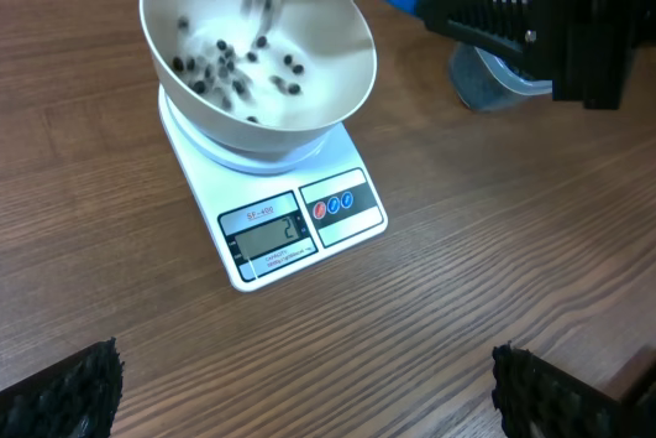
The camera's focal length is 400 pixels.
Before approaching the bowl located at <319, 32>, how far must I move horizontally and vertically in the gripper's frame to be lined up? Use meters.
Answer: Right by 0.003 meters; up by 0.068 meters
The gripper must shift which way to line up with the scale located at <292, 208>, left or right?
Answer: Left
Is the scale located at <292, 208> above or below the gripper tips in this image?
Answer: Above
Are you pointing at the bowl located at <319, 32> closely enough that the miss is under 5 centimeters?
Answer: No
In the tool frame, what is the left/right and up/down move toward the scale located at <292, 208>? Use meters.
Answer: Left by 0.019 meters; down by 0.061 meters
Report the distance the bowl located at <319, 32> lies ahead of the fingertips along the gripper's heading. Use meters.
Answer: 0.309 meters
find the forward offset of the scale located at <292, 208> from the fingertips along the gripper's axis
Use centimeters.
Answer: 22.9 centimeters
